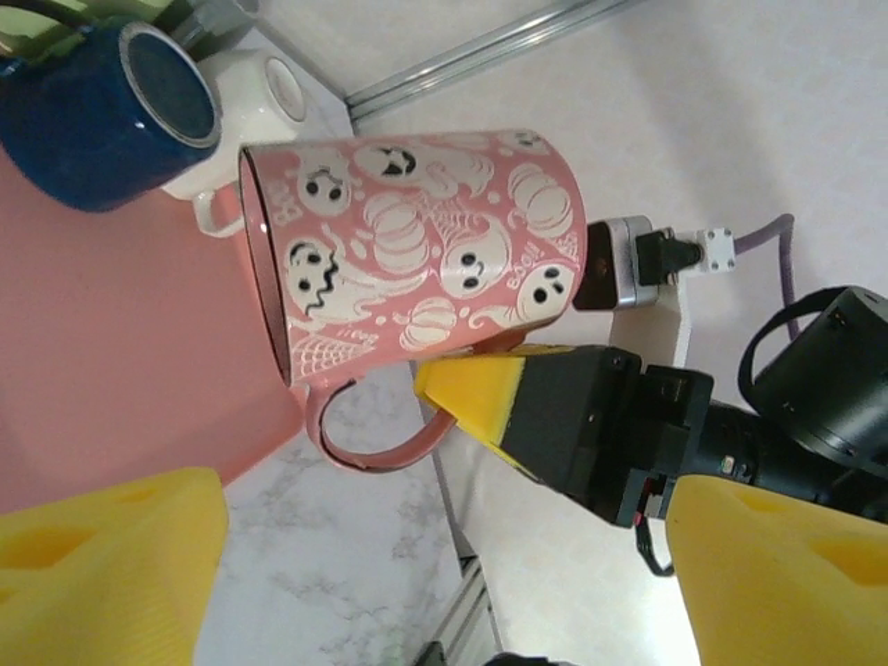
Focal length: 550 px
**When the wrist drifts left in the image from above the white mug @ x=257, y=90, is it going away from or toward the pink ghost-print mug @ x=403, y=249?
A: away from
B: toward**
A

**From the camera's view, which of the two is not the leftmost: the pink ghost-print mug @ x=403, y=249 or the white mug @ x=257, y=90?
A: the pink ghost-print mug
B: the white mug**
A

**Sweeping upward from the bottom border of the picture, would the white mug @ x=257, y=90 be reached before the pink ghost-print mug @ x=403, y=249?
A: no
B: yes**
A

